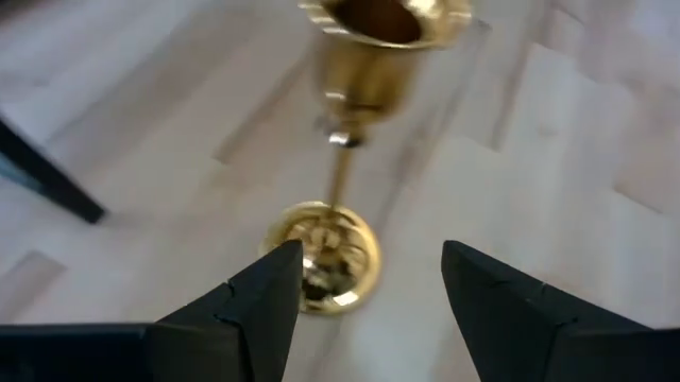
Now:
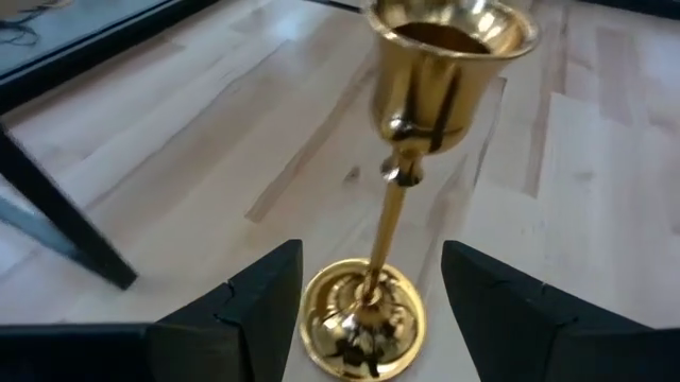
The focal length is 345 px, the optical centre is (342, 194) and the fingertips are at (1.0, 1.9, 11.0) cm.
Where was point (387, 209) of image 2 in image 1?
[337, 165]
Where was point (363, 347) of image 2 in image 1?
[322, 284]
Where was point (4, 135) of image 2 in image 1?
out of view
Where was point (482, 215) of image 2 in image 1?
[446, 166]
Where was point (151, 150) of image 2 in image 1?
[112, 81]
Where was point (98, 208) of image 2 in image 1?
[60, 141]
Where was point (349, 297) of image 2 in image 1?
[307, 238]
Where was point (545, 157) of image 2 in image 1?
[514, 112]
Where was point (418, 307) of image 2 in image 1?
[372, 248]
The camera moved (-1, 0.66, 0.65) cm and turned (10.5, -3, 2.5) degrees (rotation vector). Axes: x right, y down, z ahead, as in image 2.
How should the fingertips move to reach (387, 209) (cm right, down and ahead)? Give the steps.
In image 1: (337, 165)
Lens distortion: small
Corrected for the turn = (337, 165) rotated by (-10.5, 3, -2.5) degrees = (355, 228)
Parallax in x = 355 - 387 = -32 px
Pixels from centre = 355 - 342 = 13 px
Depth = (focal length * move right - pixels from centre * move ahead) / parallax = (345 * (-1) - 13 * 0.65) / (-32) = (-345 - 8.45) / (-32) = -353.45 / (-32) = 11.0 cm
Right of the camera = (x - centre x) * depth / focal length = (387 - 342) * 11.0 / 345 = 1.4 cm
Down from the camera = (y - centre y) * depth / focal length = (209 - 194) * 11.0 / 345 = 0.5 cm
From the fingertips = (right, down, depth) - fingertips = (1.4, 0.5, 11.0) - (1.0, 1.9, 11.0) = (0.4, -1.4, 0.0) cm
Would the fingertips close on that exact spot? maybe
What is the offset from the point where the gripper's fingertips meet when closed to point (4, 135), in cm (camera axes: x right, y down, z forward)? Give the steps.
In image 1: out of view, so can't triangulate
Depth by eye ≈ 11.5 cm
Right of the camera = (x - centre x) * depth / focal length = (4 - 342) * 11.5 / 345 = -11.3 cm
Down from the camera = (y - centre y) * depth / focal length = (135 - 194) * 11.5 / 345 = -2.0 cm
From the fingertips = (right, down, depth) - fingertips = (-11.3, -2.0, 11.5) - (1.0, 1.9, 11.0) = (-12.3, -3.9, 0.5) cm
Would the fingertips close on that exact spot? no
